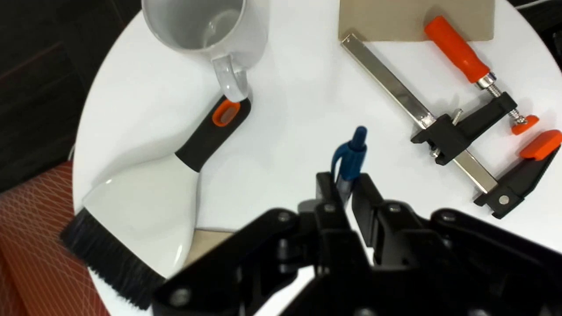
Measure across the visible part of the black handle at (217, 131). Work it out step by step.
Physical size ≈ 3.2 cm
Edge pixels: (203, 120), (226, 139)
Size in pixels = √((226 − 203)² + (139 − 120)²) = 30 px
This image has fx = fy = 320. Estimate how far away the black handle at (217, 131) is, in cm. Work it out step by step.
Distance from the camera = focal length × physical size ÷ size in pixels = 320 × 3.2 ÷ 30 = 34.1 cm
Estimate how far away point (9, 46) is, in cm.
114.7
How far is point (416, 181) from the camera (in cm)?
36.4
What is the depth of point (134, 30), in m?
0.393
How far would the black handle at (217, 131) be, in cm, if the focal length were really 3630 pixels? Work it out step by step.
Distance from the camera = focal length × physical size ÷ size in pixels = 3630 × 3.2 ÷ 30 = 387.2 cm
